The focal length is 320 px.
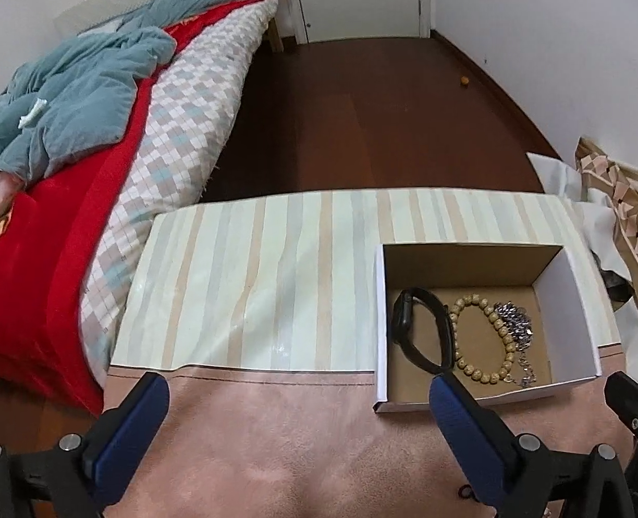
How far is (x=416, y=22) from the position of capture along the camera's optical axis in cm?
169.2

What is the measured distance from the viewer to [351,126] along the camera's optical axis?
3.874ft

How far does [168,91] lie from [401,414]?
0.695 m

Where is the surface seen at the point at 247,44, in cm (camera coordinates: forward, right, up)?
(84.7, -21.6, 70.1)

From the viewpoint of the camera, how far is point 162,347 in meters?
0.288

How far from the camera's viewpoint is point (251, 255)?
0.338 metres

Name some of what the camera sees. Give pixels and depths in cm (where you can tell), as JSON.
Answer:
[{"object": "bed", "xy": [34, 219], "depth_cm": 36.4}, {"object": "silver chain", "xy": [516, 331]}, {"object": "open white cardboard box", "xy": [581, 313]}, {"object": "wooden bead bracelet", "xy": [482, 339]}, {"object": "black watch", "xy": [420, 331], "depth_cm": 27.1}]

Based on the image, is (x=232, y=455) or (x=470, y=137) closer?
(x=232, y=455)

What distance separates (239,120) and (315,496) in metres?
1.411

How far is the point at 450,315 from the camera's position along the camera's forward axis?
0.894ft

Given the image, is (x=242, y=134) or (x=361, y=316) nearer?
(x=361, y=316)

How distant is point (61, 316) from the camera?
267 millimetres

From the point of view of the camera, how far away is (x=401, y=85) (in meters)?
1.356

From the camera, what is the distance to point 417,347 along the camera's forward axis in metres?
0.263

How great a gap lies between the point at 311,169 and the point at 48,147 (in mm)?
807

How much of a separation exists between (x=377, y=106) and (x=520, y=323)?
1.228 m

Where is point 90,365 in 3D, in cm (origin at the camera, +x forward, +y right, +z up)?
(28.3, -26.0, -11.9)

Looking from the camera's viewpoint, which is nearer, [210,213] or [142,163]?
[210,213]
